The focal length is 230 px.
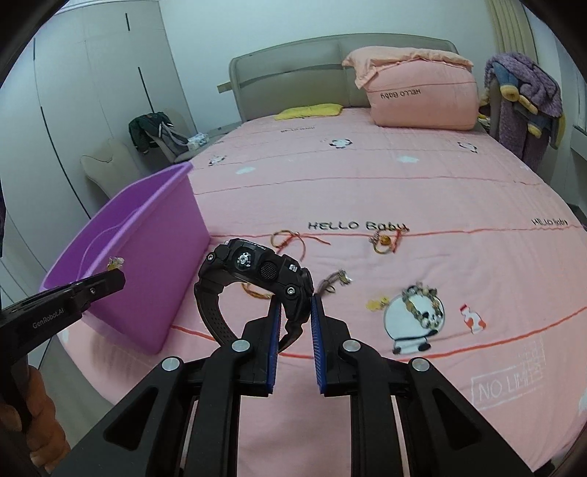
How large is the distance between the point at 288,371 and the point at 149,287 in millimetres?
234

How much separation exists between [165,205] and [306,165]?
50.9 centimetres

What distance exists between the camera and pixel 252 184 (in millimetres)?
687

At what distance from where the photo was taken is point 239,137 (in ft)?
4.170

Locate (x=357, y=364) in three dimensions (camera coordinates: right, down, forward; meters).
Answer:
(0.021, 0.039, 0.068)

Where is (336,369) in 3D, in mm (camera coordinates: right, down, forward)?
(14, 41, 69)

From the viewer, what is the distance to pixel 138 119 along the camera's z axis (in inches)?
45.91

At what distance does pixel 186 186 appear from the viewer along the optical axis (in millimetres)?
385

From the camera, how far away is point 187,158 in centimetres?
141.4

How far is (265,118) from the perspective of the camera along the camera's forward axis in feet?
5.197

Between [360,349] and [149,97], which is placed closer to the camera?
[360,349]

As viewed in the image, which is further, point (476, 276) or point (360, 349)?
point (476, 276)

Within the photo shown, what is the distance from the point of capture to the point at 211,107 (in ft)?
6.092

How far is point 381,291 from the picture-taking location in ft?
1.030

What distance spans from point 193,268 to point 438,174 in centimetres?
68.7

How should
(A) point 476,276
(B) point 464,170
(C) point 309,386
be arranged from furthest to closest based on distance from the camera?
(B) point 464,170, (A) point 476,276, (C) point 309,386

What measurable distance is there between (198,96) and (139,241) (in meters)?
2.319

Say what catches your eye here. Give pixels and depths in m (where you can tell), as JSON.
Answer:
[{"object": "bead bracelet", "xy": [420, 303]}, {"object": "black watch", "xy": [253, 272], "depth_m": 0.104}]
